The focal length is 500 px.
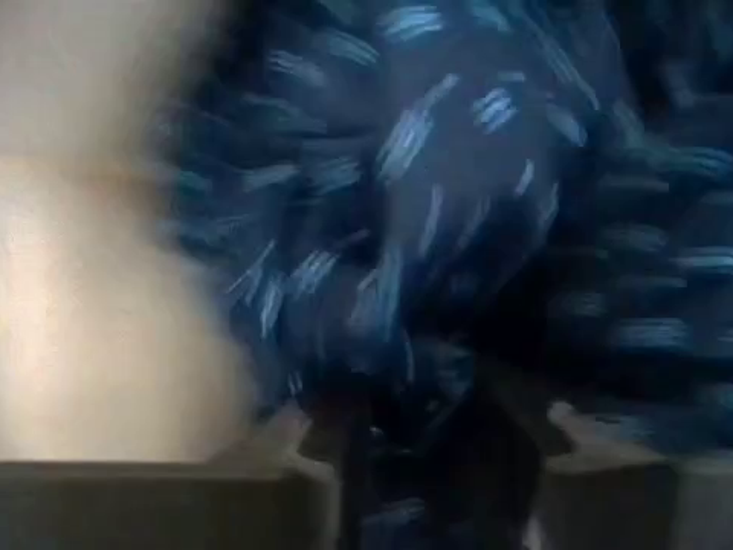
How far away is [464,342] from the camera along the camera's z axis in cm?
10.9

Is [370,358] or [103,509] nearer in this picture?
[103,509]

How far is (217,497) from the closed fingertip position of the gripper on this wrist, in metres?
0.08

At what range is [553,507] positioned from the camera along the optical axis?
2.36 inches

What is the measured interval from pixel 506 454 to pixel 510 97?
74mm

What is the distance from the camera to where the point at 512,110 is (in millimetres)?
107

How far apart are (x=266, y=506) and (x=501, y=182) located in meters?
0.09

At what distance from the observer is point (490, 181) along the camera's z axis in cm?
10.5

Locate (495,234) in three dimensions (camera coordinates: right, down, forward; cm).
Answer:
(2.7, -0.9, 10.5)

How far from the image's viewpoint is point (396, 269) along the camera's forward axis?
0.338 ft

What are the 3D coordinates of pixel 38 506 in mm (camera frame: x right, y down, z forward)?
(-23, 17, 34)

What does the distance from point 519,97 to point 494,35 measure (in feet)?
0.05

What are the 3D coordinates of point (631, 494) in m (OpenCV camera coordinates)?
(0.024, 0.020, 0.046)

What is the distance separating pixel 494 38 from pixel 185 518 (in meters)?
0.11

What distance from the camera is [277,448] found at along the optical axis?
2.44 inches

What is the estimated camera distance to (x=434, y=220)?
103 mm

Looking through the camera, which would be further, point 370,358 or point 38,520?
point 370,358

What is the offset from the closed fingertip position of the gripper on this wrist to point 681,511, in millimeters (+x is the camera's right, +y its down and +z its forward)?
(17, 0, -70)

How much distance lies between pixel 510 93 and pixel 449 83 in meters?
0.01

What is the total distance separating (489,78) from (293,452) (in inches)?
3.43

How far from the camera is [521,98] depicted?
10.7 centimetres

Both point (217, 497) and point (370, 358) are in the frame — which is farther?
point (370, 358)

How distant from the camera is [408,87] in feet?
0.35
